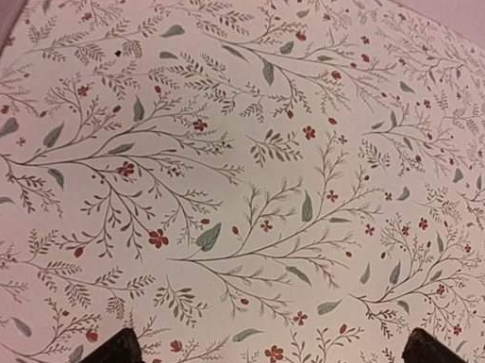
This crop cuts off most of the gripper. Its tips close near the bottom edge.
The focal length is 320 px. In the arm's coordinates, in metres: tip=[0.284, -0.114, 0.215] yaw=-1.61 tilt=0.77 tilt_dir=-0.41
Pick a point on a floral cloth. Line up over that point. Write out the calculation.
Floral cloth: pixel (257, 167)
Where the gripper would land: (197, 299)
Offset right in the image ≈ 0.058 m
Offset up in the image ≈ 0.138 m
Image right, in the arm's axes = (cos(yaw), sin(yaw)) = (cos(-1.61), sin(-1.61)) = (-0.039, -0.999)
Image up, in the arm's axes = (-sin(yaw), cos(yaw)) = (0.999, -0.039)
Move = offset right × image right + offset up × image up = 0.058 × (-0.039, -0.999) + 0.138 × (0.999, -0.039) = (0.136, -0.063) m
Goal = tip + move = (0.284, -0.114) + (0.136, -0.063) = (0.420, -0.177) m
Length of the move = √(0.136² + (-0.063)²) = 0.150 m
Already lined up (within 0.02 m)? 0.150 ≥ 0.02, so no
